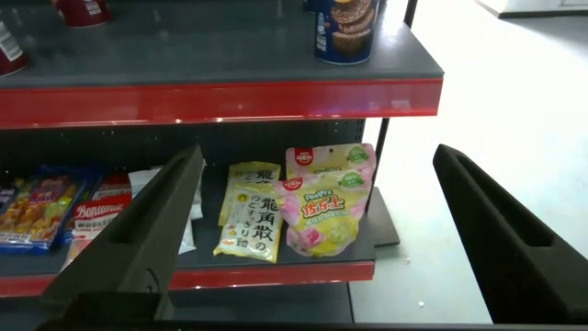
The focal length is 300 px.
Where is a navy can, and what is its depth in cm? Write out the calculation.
Position in the image: (345, 17)
Edge pixels: (316, 32), (373, 32)
Apparent size = 373 − 316 = 57 px
Actual size ≈ 6.0 cm
Depth = focal length × actual size / apparent size = 300 × 6.0 / 57 = 31.6 cm
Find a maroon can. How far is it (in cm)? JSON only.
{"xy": [84, 17], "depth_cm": 43.5}
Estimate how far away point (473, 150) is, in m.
1.70
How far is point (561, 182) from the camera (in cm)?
155.2
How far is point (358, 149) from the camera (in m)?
0.58
